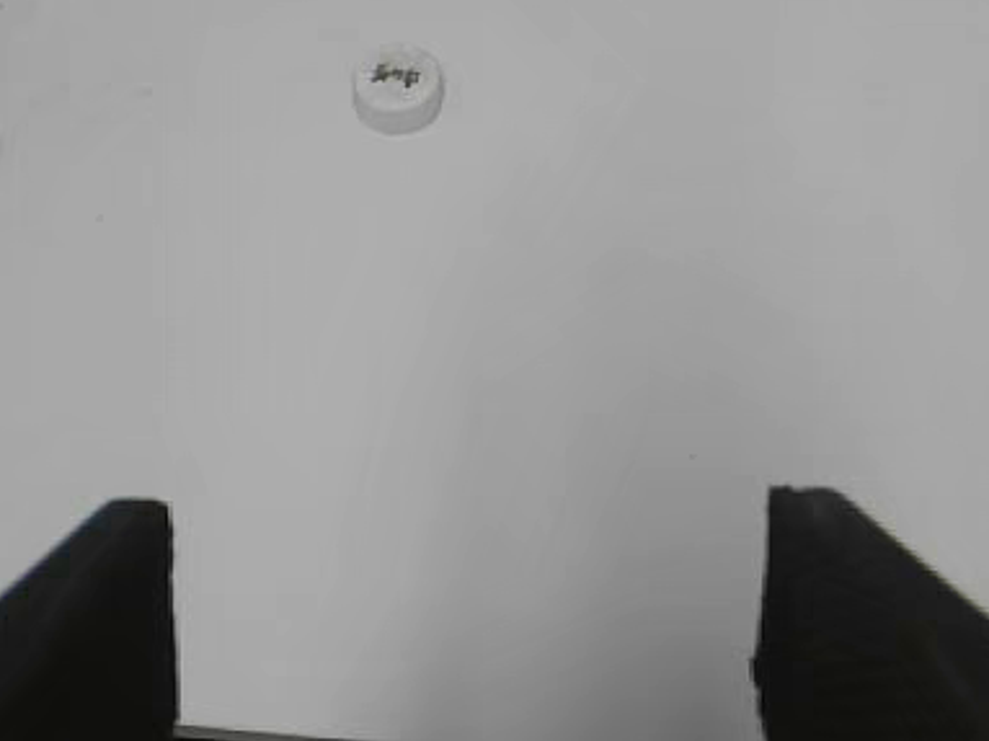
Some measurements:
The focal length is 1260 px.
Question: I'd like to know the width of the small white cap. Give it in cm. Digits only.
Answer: 2.9

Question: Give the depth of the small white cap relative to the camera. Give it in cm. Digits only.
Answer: 42.7

